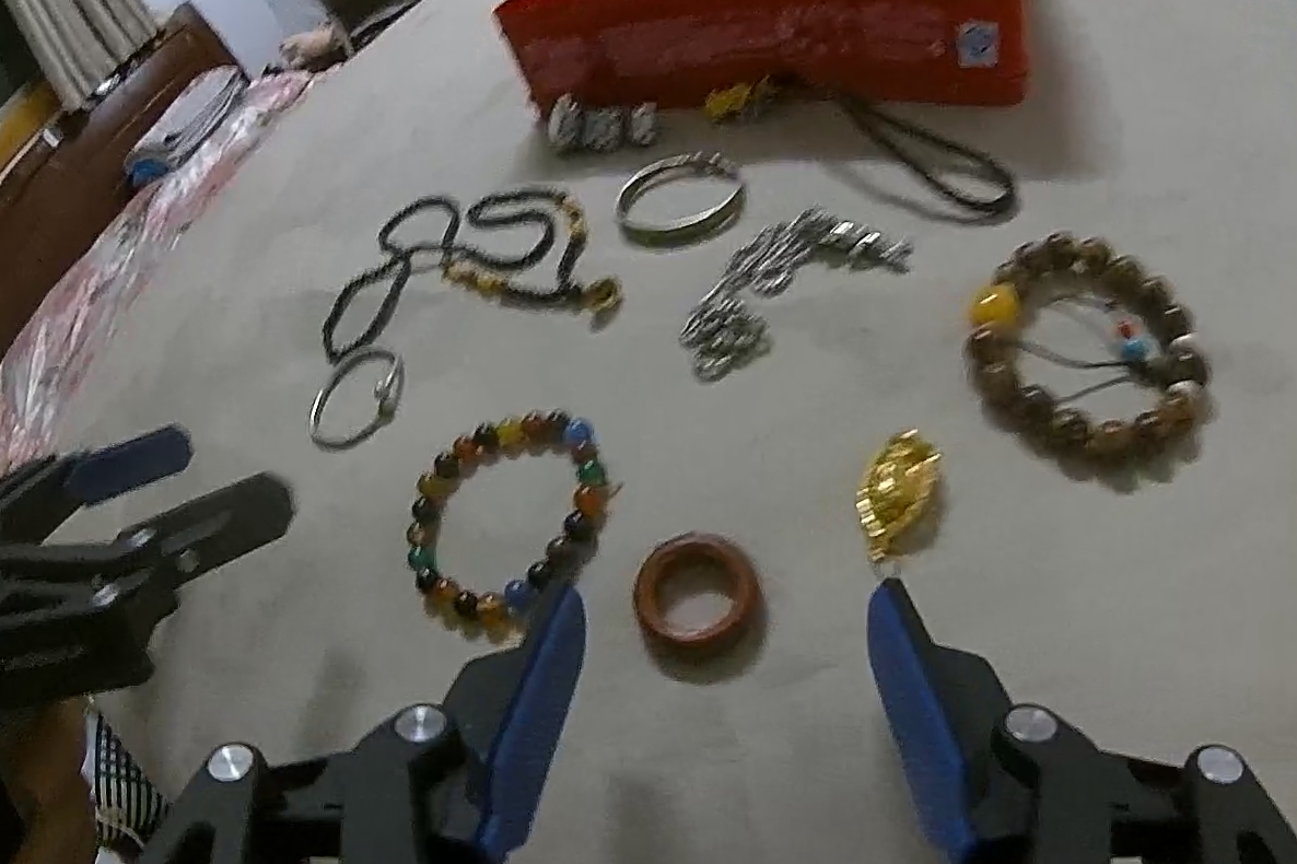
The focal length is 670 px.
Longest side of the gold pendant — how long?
2.6 centimeters

